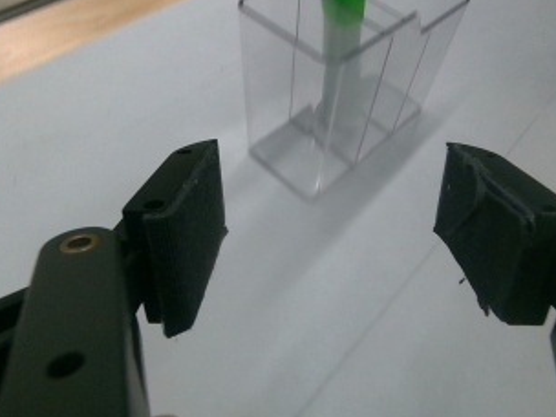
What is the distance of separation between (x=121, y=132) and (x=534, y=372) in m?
0.282

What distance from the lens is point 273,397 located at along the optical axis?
183 mm

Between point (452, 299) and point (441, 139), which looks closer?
point (452, 299)

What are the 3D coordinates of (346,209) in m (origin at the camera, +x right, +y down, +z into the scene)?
(0.042, 0.001, 0.241)

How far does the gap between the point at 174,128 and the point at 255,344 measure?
0.157m

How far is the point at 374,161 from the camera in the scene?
26.0 cm

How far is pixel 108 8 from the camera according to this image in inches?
14.99

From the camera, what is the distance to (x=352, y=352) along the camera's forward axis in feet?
0.639

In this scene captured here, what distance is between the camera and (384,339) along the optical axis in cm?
19.9

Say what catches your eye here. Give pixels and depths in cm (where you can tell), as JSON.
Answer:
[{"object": "clear plastic rack", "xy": [348, 90]}, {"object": "green cap", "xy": [339, 8], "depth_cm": 22.2}]

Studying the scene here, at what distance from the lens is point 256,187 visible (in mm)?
250

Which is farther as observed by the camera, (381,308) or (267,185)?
(267,185)

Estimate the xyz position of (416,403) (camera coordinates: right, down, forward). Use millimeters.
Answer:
(65, 92, 182)

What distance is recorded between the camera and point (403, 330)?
0.201m

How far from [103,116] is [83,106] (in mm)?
18

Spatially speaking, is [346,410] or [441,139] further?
[441,139]

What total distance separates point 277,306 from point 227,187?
0.083 m

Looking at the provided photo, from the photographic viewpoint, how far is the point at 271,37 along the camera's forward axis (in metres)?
0.181
